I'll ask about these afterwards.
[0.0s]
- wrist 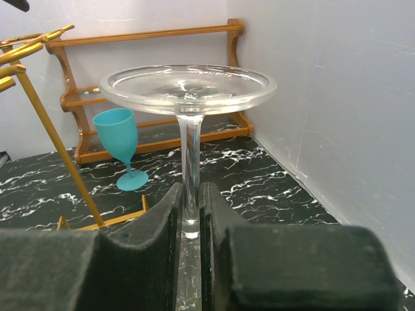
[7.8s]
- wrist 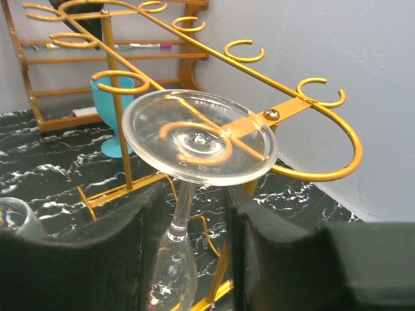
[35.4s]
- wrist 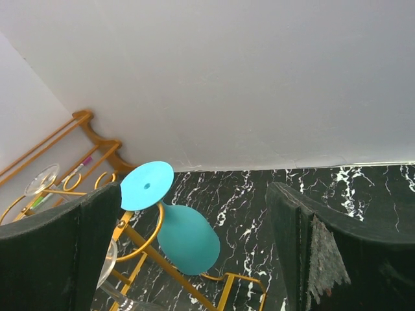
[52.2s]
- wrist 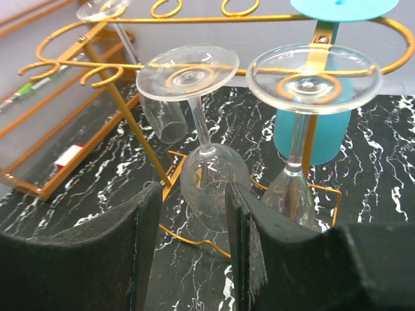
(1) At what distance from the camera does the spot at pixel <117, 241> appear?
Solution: about 3.0 inches
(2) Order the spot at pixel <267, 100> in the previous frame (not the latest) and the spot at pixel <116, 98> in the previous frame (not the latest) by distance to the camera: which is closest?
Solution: the spot at pixel <267, 100> in the previous frame (not the latest)
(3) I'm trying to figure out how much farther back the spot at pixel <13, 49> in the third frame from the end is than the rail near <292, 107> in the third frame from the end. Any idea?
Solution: about 17.9 inches
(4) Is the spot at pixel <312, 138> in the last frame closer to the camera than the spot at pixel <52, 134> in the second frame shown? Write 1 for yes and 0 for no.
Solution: 1
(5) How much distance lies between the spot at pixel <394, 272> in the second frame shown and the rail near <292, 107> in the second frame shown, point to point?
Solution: about 5.7 inches
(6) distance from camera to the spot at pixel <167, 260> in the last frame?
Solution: about 17.0 inches
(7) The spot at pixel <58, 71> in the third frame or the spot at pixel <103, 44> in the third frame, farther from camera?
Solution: the spot at pixel <58, 71> in the third frame
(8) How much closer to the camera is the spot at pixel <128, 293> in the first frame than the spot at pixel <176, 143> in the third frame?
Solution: 31.8 inches
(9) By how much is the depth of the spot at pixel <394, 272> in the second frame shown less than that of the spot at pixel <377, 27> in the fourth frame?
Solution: 20.0 inches
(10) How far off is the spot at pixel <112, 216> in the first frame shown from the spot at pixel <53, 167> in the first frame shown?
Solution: about 12.0 inches
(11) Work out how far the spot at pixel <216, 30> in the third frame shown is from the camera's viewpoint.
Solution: about 22.2 inches
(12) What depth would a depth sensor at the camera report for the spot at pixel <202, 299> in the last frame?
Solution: about 15.1 inches
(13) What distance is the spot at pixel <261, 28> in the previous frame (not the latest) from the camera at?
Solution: about 20.7 inches
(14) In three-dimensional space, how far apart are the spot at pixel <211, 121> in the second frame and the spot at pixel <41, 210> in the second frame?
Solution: about 17.7 inches
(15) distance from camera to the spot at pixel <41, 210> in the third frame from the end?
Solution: about 17.7 inches
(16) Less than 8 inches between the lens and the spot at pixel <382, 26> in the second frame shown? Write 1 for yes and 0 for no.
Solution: 0
